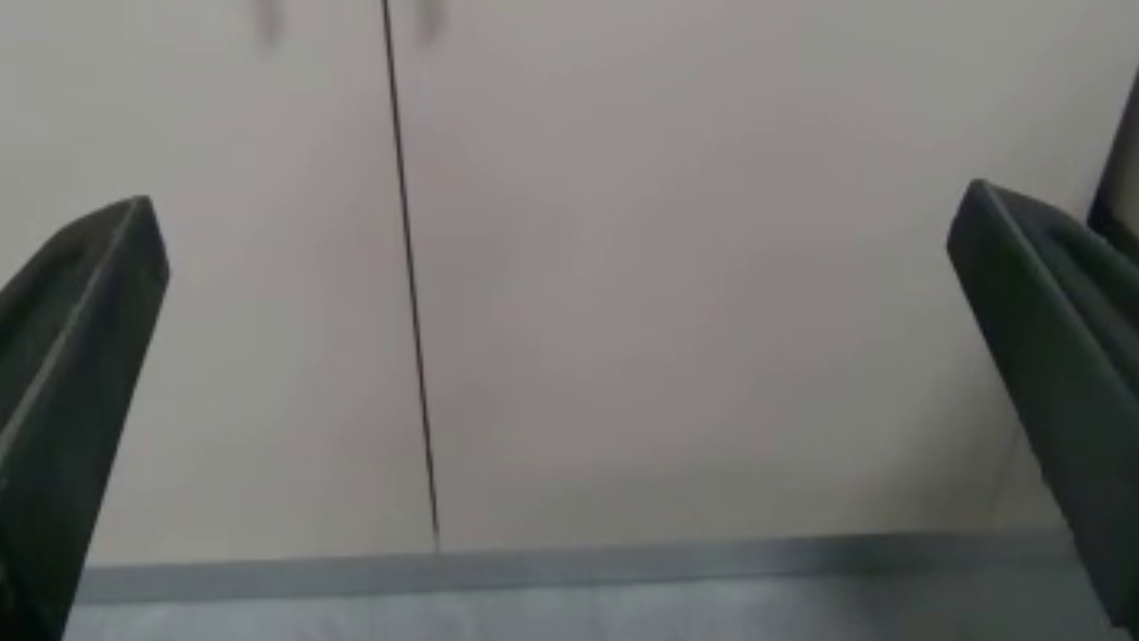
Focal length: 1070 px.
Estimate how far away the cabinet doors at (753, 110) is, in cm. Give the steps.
True size ≈ 35.1 cm
Edge pixels: (401, 110), (1117, 110)
Size in pixels = 1117 - 401 = 716 px
Distance = focal length · true size / size in pixels = 1070 · 35.1 / 716 = 52.5 cm
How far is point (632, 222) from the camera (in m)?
0.551
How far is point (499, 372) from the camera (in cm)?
60.8
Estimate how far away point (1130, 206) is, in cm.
54.5
